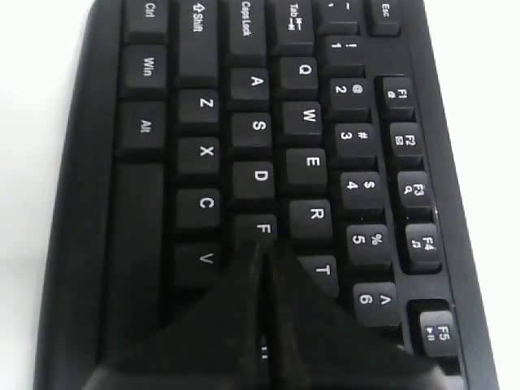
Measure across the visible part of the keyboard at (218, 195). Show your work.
Physical size ≈ 14.1 cm
Opposite edges: (58, 195), (459, 195)
Apparent size = 459 - 58 = 401 px
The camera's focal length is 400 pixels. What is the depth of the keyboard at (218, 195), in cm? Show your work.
Depth = focal length * physical size / apparent size = 400 * 14.1 / 401 = 14.1 cm
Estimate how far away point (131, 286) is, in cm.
12.5
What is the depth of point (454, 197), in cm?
14.4
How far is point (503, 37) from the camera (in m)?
0.19
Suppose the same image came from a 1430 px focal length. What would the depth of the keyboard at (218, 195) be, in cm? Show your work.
Depth = focal length * physical size / apparent size = 1430 * 14.1 / 401 = 50.3 cm
